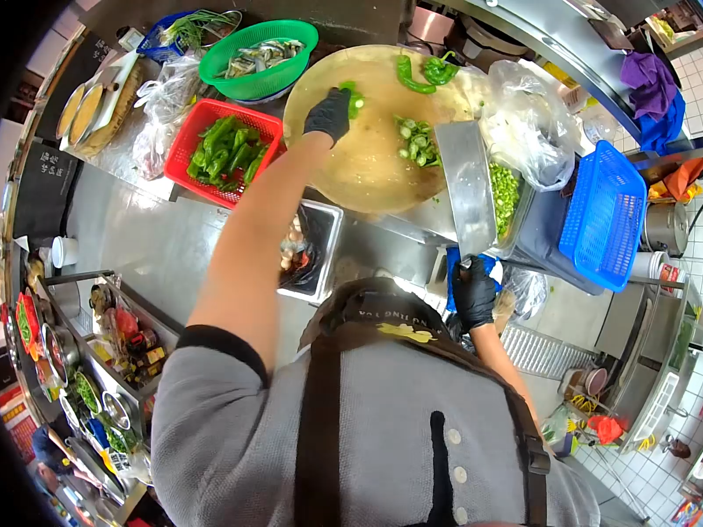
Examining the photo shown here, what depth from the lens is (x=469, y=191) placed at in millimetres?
394

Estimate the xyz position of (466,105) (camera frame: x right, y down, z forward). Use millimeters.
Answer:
(268, -394, 539)

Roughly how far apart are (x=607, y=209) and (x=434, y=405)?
94.4cm

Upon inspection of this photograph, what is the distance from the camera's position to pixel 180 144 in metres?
0.578

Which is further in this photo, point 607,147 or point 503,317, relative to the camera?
point 503,317

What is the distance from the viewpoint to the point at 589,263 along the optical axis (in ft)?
2.061

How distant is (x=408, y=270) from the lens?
1.494m

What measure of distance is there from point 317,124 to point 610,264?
3.156ft

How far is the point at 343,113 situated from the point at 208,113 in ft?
1.438

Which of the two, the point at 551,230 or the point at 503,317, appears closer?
the point at 551,230

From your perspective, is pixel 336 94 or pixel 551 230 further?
pixel 551 230

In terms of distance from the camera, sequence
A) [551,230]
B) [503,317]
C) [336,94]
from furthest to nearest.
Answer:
[503,317], [551,230], [336,94]

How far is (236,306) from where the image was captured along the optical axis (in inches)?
9.44

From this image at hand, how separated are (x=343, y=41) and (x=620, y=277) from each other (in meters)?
1.143

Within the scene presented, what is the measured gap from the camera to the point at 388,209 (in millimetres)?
580

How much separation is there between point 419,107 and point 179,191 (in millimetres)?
680

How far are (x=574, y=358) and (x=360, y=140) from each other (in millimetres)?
2453

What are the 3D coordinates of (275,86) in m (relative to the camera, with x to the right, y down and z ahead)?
(-0.208, -0.445, 0.559)

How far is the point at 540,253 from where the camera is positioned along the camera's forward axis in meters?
0.648

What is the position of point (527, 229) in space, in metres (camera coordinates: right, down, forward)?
(0.483, -0.098, 0.631)

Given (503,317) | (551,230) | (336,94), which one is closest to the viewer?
(336,94)

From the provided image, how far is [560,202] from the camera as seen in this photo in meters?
0.611

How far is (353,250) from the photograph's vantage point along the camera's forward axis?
1.448 m
